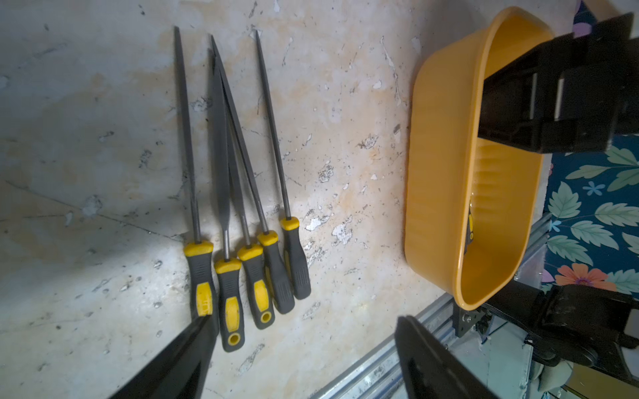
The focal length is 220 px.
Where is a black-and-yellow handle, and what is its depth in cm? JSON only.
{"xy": [251, 254], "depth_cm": 15.1}
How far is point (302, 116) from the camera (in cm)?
16.7
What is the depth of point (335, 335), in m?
0.224
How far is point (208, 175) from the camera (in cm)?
14.1
